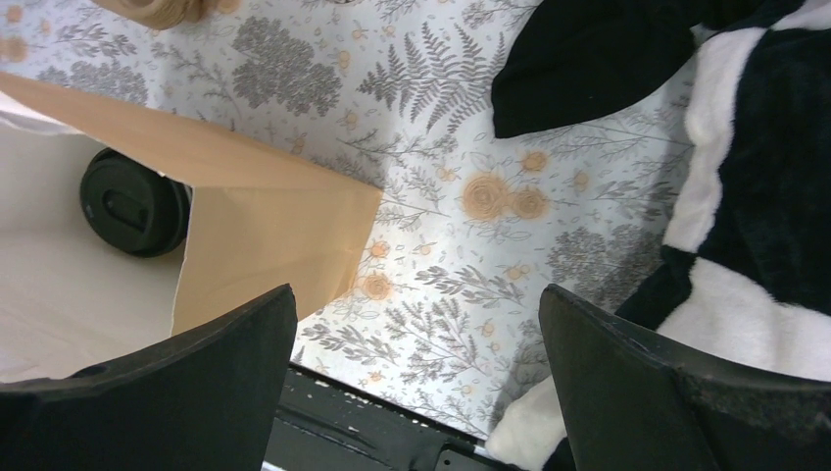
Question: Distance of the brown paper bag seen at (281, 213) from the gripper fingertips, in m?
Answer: Estimated at 0.120 m.

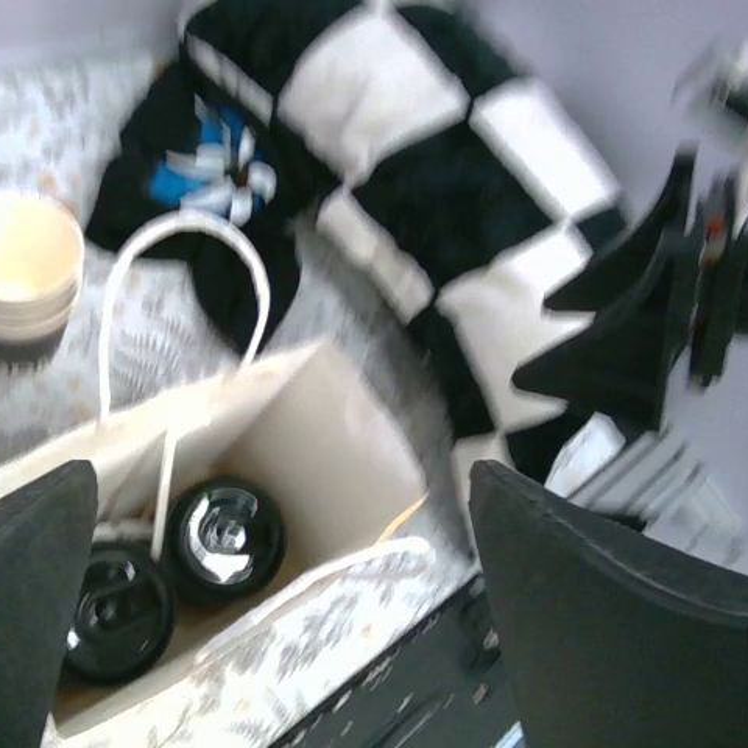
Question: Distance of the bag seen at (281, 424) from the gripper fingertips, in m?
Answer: Estimated at 0.314 m.

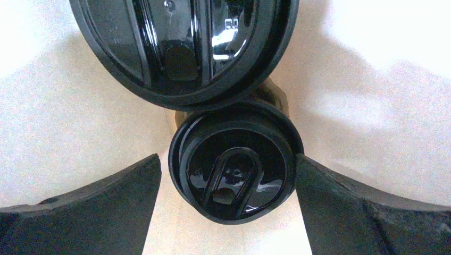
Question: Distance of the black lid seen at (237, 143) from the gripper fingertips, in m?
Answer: Estimated at 0.020 m.

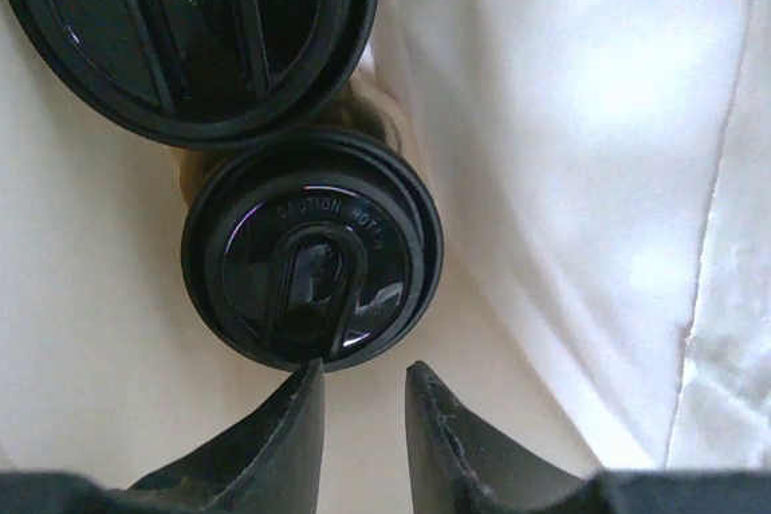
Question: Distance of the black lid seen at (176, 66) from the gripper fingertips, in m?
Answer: Estimated at 0.085 m.

